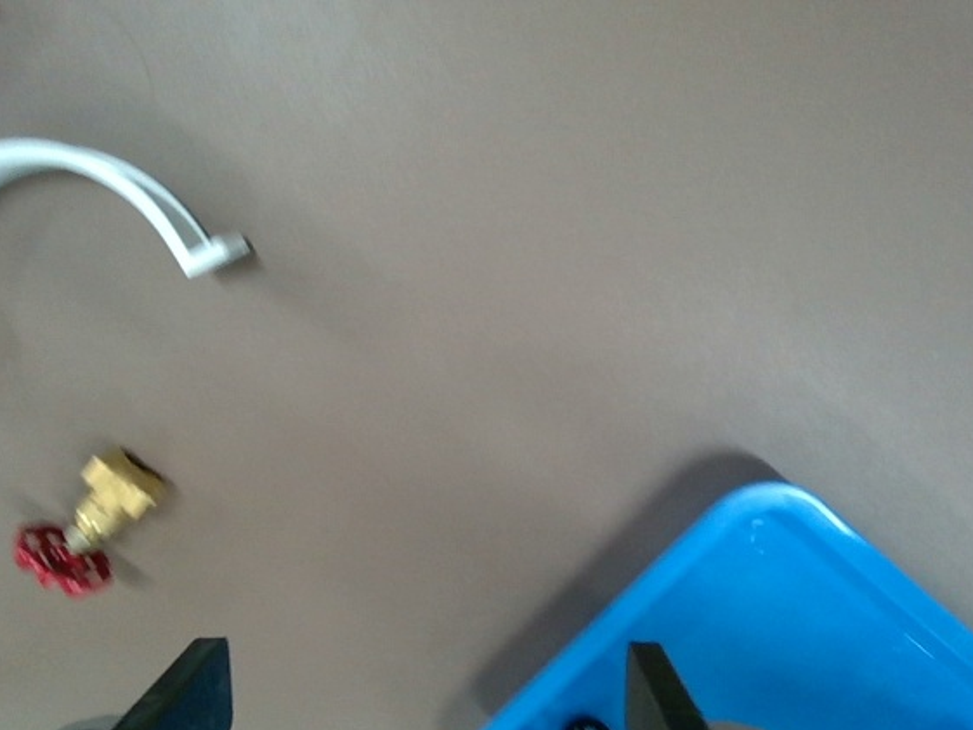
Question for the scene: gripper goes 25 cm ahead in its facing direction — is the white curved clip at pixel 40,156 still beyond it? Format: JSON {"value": false}
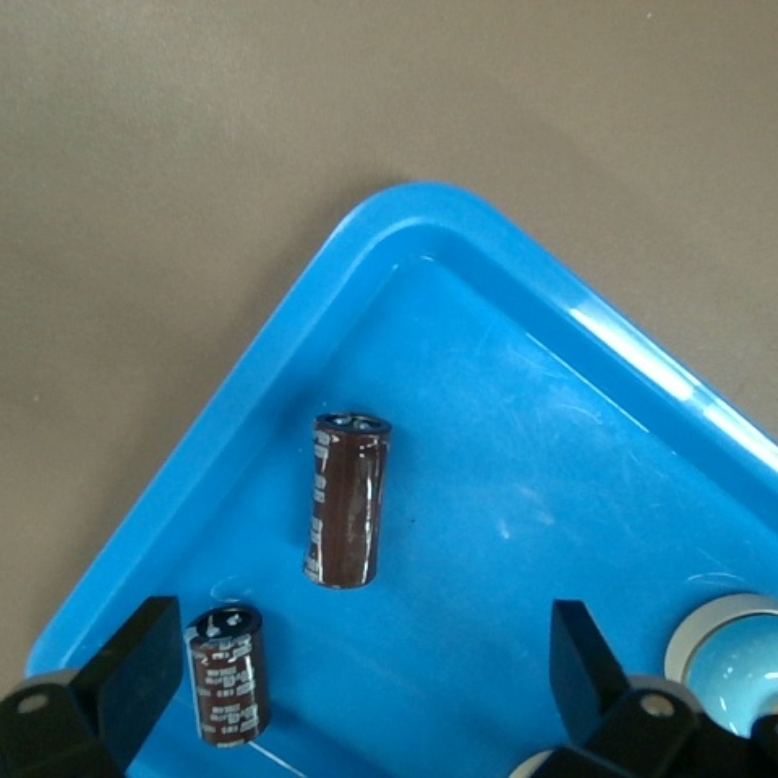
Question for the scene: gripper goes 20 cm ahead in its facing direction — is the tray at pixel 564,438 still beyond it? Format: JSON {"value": false}
